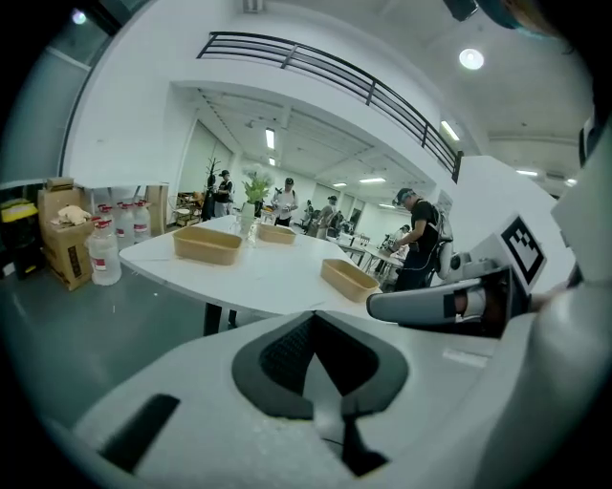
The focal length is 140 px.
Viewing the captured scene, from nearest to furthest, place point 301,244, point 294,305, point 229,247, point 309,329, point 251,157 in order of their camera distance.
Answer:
point 309,329, point 294,305, point 229,247, point 301,244, point 251,157

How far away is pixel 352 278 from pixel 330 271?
0.369 feet

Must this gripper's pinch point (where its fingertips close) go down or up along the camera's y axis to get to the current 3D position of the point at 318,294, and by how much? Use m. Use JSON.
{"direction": "down", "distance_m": 0.072}

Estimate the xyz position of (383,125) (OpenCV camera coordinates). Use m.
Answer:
(1.302, -2.037, 1.944)

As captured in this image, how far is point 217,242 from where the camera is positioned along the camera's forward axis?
38.7 cm

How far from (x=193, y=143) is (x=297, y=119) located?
2661 millimetres

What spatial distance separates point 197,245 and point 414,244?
1.41 metres

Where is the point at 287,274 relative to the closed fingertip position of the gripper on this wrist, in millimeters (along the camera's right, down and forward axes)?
(-67, 35, 268)

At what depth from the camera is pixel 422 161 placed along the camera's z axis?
2.32 meters

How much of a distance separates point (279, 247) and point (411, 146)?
128.74 inches

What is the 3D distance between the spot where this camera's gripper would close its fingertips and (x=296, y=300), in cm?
18.9

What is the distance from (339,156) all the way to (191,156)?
395.7 centimetres

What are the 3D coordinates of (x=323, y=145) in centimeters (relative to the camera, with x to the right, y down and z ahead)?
(37.3, -250.4, 332.8)

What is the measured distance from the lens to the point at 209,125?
278.8 cm

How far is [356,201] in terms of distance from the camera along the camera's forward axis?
15.944ft

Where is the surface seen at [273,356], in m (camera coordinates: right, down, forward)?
(-0.018, 0.058, 0.060)

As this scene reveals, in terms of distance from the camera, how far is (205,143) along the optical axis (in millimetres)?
3084

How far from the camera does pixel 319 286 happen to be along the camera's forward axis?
36.9 cm

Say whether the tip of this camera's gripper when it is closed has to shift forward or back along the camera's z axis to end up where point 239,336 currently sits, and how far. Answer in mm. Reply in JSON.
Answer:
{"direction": "back", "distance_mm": 45}

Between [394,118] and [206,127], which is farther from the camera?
[206,127]

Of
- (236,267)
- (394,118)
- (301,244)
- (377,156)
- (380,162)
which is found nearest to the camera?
(236,267)

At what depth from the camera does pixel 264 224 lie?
0.66m

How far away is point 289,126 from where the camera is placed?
9.162ft

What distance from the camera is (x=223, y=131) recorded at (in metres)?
3.35

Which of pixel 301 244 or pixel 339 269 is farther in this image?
pixel 301 244

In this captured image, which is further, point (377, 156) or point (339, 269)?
point (377, 156)
